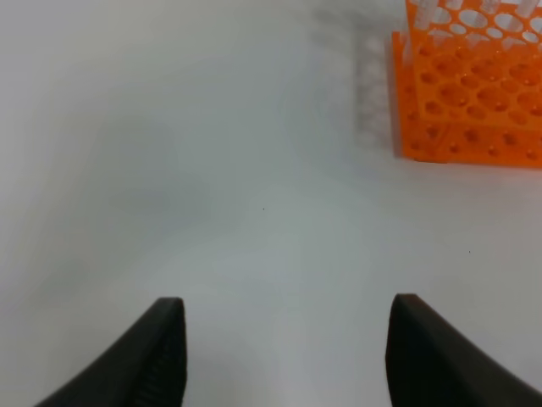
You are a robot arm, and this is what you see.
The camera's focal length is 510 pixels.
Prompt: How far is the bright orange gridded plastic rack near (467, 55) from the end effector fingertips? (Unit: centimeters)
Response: 43.0 centimetres in a straight line.

